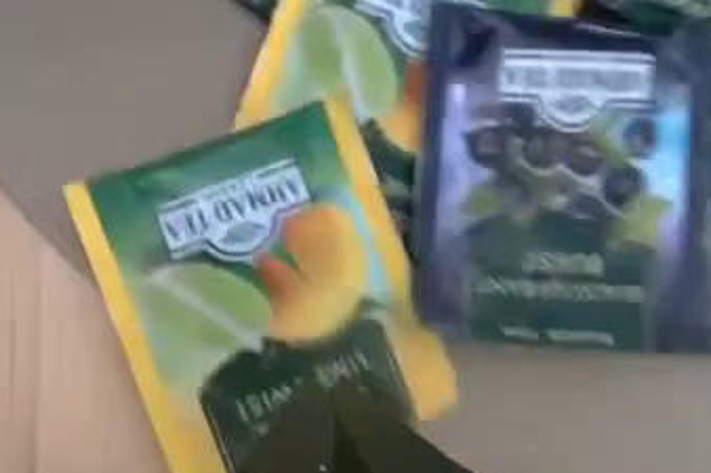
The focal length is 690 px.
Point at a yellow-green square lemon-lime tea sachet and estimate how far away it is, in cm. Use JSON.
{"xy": [242, 244], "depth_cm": 14.8}
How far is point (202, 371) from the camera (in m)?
0.147
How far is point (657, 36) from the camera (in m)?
0.151
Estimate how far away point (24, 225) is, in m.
0.150
